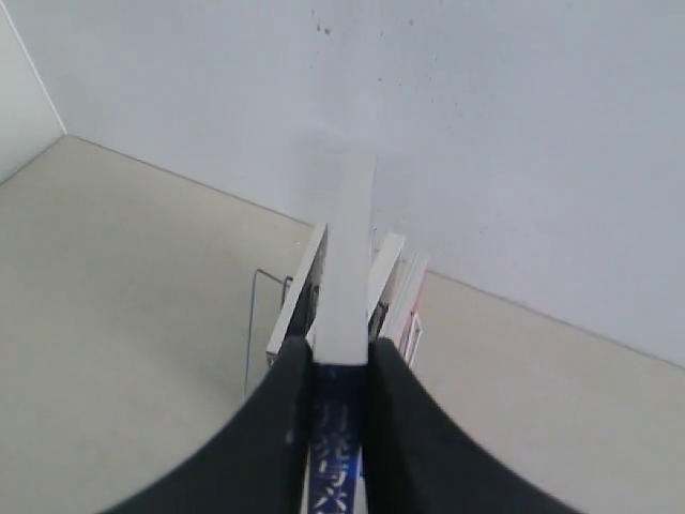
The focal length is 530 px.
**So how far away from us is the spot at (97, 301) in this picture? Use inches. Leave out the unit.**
28.2

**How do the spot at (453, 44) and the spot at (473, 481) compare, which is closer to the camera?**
spot at (473, 481)

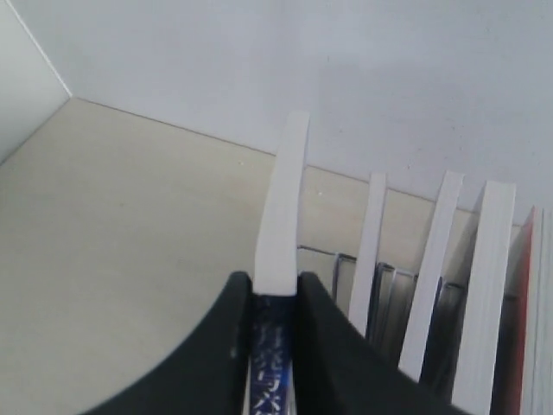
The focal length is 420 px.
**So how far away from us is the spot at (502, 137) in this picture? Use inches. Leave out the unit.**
15.9

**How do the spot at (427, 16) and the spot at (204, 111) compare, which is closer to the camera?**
spot at (427, 16)

